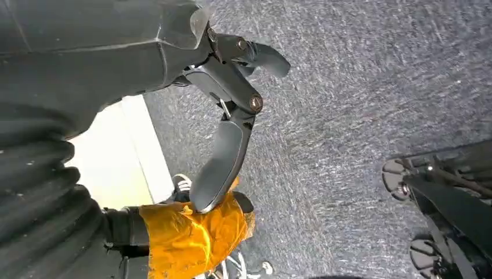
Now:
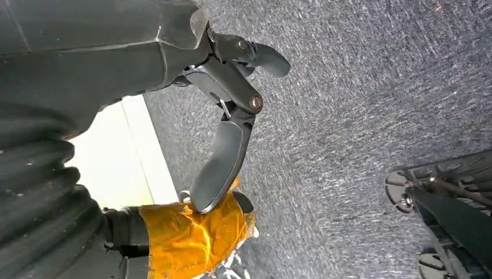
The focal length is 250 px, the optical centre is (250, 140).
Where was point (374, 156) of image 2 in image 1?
[372, 144]
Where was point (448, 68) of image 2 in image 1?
[454, 55]
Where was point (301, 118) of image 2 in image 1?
[300, 104]
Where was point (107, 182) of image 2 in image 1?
[100, 164]
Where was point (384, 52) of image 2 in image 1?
[389, 37]
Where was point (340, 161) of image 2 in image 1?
[337, 148]
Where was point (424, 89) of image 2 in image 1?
[428, 77]
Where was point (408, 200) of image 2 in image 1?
[405, 188]
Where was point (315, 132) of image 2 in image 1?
[313, 118]
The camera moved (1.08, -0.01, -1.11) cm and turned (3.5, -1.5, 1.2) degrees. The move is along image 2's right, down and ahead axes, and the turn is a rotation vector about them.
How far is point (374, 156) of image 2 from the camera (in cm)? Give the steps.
Match in image 1: (372, 144)
Lens distortion: small
Corrected for the turn = (372, 144) rotated by (-3.5, 1.5, -1.2) degrees = (381, 157)
Parallax in x = 381 - 374 = 7 px, too small to triangulate
Estimated depth ≈ 59.5 cm
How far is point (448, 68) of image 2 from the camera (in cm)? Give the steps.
Match in image 1: (454, 55)
Lens distortion: small
Corrected for the turn = (454, 55) rotated by (-3.5, 1.5, -1.2) degrees = (459, 66)
Parallax in x = 459 - 448 = 11 px
Pixels from centre = 459 - 250 = 209 px
Depth = (focal length · move right - pixels from centre · move ahead) / parallax = (250 · 1.08 - 209 · (-1.11)) / 11 = (270 - (-231.99)) / 11 = 501.99 / 11 = 45.6 cm
